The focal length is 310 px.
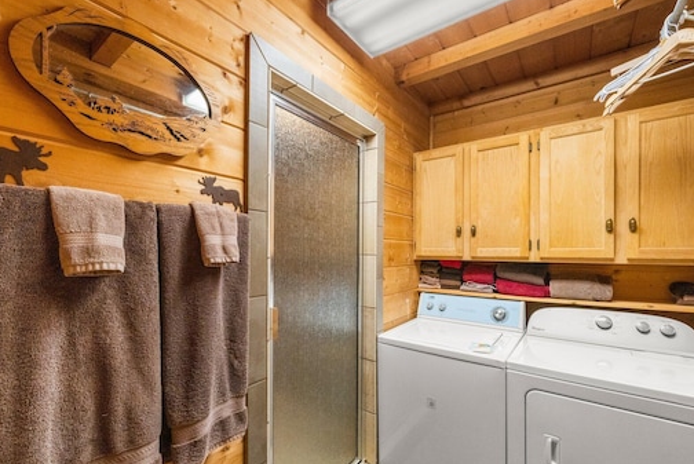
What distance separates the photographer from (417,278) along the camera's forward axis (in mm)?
2287

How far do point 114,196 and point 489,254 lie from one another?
186 cm

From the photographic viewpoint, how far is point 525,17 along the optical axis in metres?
1.68

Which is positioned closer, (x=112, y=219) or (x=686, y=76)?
(x=112, y=219)

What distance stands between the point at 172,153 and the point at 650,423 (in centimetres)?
190

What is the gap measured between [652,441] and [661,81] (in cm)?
196

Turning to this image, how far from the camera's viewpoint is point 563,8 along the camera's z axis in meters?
1.55

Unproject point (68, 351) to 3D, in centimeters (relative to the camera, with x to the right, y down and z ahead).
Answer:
(-59, 26, 67)

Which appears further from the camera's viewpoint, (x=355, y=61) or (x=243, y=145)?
(x=355, y=61)

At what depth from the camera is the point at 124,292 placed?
29.5 inches

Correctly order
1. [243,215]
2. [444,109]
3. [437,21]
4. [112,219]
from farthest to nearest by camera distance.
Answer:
[444,109] > [437,21] > [243,215] > [112,219]

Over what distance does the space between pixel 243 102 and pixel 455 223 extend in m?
1.48

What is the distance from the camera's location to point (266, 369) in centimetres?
119

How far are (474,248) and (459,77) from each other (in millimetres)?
1203

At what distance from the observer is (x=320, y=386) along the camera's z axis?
62.3 inches

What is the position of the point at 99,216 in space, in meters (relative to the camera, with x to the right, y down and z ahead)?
(-0.53, -0.03, 0.70)

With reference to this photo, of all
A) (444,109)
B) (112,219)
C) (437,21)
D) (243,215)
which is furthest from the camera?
(444,109)

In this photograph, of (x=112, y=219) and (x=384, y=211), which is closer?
(x=112, y=219)

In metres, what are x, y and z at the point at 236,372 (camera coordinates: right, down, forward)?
(-0.35, 0.45, 0.96)

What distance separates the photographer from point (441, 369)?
155cm

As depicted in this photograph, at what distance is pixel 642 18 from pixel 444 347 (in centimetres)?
201

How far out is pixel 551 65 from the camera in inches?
81.1

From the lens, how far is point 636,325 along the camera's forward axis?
1.49m
